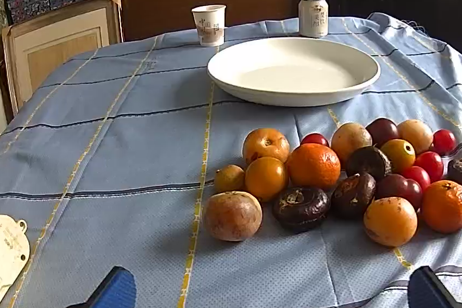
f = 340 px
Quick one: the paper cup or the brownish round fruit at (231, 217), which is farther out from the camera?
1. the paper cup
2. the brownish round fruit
1
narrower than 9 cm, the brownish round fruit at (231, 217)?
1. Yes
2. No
1
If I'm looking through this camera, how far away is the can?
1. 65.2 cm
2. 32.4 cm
1
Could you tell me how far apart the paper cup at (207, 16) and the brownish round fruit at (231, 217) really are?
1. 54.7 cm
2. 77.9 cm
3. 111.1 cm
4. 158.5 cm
1
